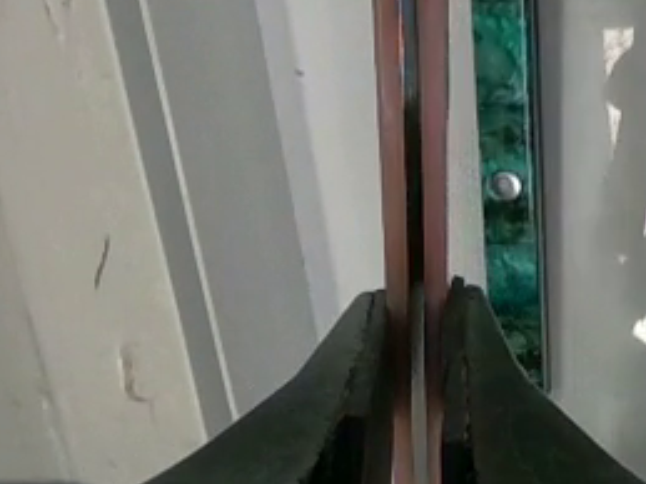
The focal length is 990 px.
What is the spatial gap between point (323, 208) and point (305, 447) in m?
0.15

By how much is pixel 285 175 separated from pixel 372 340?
127 millimetres

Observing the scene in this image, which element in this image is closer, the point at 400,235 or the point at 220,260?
the point at 400,235

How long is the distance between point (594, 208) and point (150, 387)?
0.15m

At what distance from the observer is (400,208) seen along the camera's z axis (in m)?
0.13

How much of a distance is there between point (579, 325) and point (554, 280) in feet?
0.04

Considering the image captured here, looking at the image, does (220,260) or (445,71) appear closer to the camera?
(445,71)

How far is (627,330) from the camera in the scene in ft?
0.68

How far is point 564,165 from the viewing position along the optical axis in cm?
20.1

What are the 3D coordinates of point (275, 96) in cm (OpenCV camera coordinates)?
(-1.1, -3.4, 23.4)

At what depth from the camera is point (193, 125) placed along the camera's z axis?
214mm

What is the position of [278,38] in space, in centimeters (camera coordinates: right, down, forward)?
(-1.0, -4.7, 22.7)

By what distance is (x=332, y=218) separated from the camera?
0.783 ft

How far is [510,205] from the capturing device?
20.2 cm

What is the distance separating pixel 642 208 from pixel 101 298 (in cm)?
16.3

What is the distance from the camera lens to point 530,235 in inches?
7.99

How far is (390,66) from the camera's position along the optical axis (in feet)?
0.40

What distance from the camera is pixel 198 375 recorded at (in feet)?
0.89

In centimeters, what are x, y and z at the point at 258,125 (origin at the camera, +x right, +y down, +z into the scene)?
(-1.5, -2.7, 23.3)

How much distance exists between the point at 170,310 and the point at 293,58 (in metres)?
0.09
